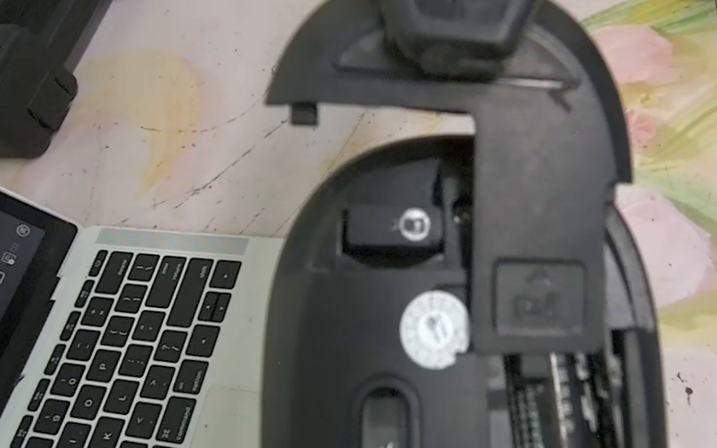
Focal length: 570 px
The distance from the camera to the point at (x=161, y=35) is 50.4 centimeters.
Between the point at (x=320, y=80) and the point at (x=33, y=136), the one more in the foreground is the point at (x=320, y=80).
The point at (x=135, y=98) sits 47.6 centimeters from the camera.
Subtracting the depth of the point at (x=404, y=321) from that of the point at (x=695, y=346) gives 18.4 centimeters.
